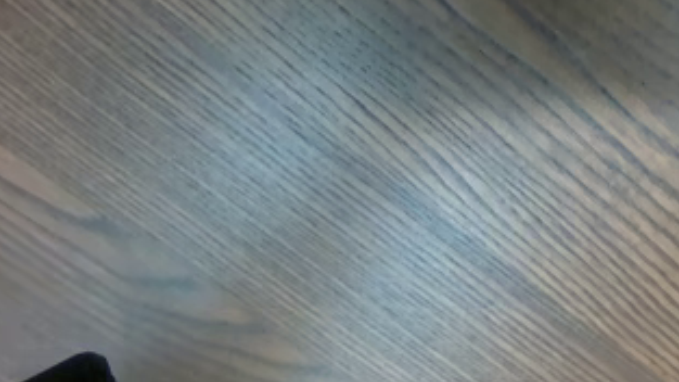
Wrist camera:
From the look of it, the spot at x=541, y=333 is ten inches from the camera.
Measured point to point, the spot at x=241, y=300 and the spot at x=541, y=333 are four inches apart.
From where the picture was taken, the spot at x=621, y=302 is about nine inches away.
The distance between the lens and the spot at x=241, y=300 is eleven inches.
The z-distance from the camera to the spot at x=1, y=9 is ten inches.
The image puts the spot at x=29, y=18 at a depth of ten inches.
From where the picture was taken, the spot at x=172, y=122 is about ten inches away.
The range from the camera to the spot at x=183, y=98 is nine inches.
